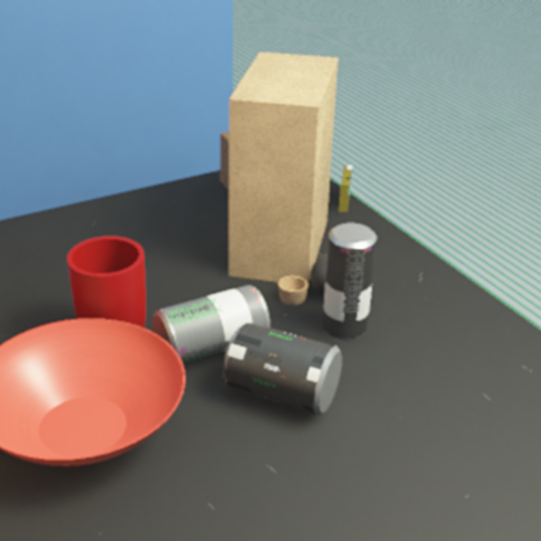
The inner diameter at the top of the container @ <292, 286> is 0.03 meters.
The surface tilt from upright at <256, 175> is 0 degrees.
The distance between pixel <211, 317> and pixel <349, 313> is 0.16 meters.
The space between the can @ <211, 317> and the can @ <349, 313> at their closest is 0.07 meters.
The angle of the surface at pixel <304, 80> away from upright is 90 degrees.
